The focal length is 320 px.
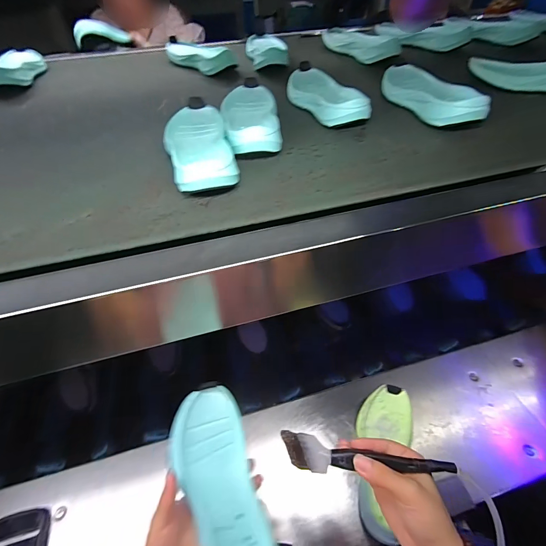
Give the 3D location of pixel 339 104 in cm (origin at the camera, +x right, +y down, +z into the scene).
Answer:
(9.6, -24.6, 46.5)

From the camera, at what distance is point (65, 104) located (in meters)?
0.552

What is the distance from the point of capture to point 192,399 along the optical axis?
1.220 feet

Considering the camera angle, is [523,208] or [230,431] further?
[523,208]

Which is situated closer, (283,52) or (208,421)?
(208,421)

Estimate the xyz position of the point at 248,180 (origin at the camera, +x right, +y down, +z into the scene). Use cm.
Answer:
(-3.0, -11.3, 38.8)

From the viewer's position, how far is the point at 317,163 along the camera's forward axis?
1.372ft

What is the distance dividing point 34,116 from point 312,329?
27.38 inches

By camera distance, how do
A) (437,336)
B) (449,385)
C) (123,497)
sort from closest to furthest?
(123,497), (449,385), (437,336)

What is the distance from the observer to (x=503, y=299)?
0.781 meters

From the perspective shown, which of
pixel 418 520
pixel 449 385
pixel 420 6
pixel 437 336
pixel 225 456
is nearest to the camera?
pixel 418 520

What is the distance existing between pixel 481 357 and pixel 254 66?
2.530 ft

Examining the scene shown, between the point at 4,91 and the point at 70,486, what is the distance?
2.380 feet

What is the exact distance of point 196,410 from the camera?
37.0 cm

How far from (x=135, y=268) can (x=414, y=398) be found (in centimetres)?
56.4

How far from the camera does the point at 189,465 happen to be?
34.5cm

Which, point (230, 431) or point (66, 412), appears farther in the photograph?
point (66, 412)

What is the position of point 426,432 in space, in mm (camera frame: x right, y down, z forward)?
(276, 288, 576)

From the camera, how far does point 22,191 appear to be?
38.6 centimetres

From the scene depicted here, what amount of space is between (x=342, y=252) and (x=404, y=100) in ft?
1.082

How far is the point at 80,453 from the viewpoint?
2.111 ft

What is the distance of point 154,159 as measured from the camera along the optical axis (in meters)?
0.424

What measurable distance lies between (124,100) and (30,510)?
0.694 meters
